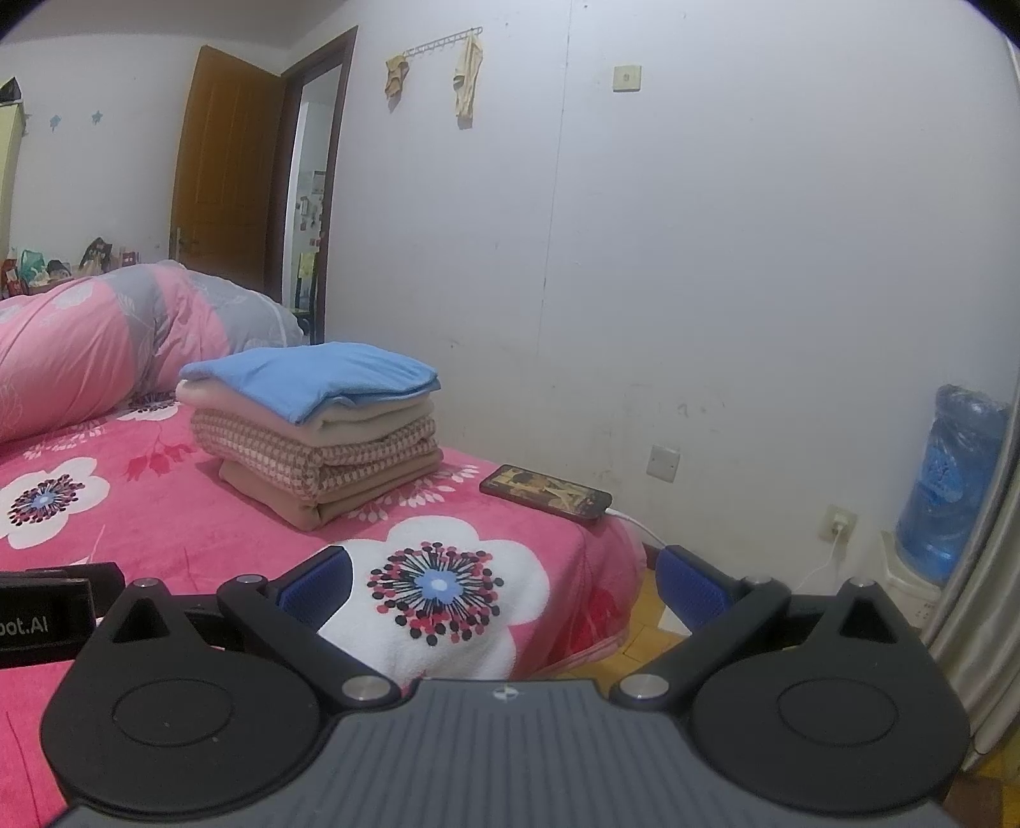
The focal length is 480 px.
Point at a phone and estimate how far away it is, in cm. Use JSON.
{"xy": [546, 494], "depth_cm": 59.0}
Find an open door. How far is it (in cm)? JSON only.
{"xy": [224, 171], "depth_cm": 187.6}
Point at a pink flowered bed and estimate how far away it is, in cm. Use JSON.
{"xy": [160, 510], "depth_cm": 47.6}
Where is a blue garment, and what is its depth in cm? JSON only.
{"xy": [319, 375], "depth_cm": 46.4}
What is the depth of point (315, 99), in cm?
222.8
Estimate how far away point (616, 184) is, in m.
1.137
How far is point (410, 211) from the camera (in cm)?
161.5
